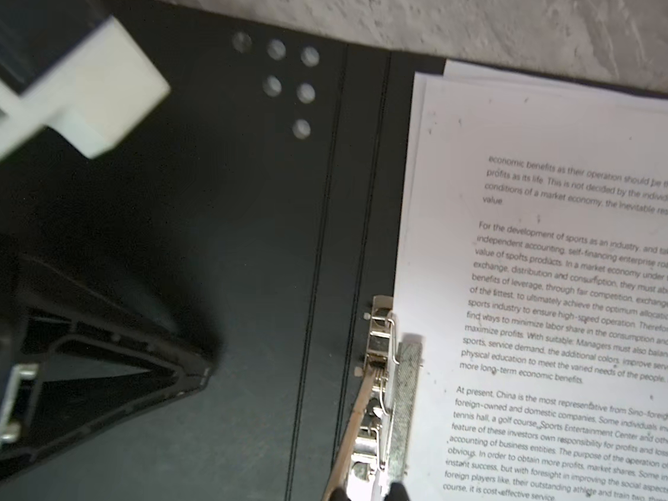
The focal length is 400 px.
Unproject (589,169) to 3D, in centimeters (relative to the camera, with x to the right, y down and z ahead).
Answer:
(11.6, -3.4, 17.5)

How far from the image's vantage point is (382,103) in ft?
0.604

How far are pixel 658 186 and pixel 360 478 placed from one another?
0.612 feet

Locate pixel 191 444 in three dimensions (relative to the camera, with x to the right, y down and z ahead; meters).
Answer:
(-0.067, 0.087, 0.189)

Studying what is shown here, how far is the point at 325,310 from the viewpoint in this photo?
0.185 metres

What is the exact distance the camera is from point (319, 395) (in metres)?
0.185

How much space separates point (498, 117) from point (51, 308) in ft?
0.592

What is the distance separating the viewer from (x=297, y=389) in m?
0.185

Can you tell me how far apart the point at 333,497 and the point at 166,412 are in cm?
13.2

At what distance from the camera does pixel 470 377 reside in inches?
6.99

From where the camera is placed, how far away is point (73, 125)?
0.370 ft

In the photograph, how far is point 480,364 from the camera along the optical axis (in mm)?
177

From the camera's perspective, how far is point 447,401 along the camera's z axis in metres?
0.178

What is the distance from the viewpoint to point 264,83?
0.619 ft

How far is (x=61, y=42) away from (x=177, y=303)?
11.0 centimetres

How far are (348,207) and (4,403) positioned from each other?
0.433 ft

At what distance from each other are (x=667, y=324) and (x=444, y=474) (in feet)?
0.403

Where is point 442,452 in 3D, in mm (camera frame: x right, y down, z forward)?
(51, 90, 178)
